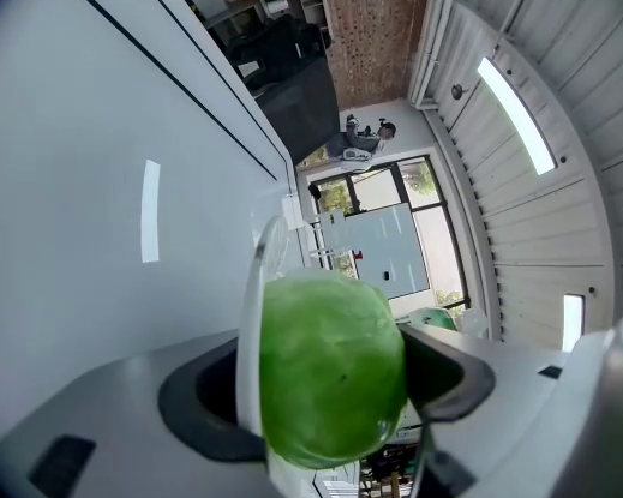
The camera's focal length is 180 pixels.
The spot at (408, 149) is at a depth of 2.45 m.
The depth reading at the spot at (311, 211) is 2.80 m.
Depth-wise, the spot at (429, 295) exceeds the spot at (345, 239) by 0.91 m.
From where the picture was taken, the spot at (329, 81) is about 0.59 m away.
